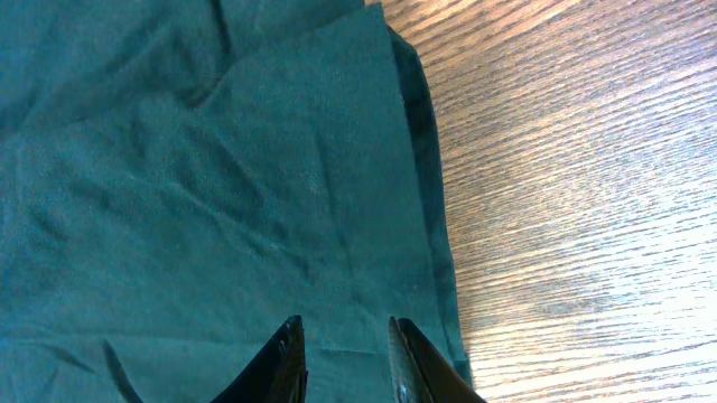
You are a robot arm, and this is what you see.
Q1. If I want the fingers aimed exactly at the cloth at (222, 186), how do I shift them without going forward?
A1. left: 5.9 cm and up: 1.1 cm

Q2. Given the gripper's current pointing direction, how far ahead of the fingertips is the cloth?
A2. about 7.5 cm

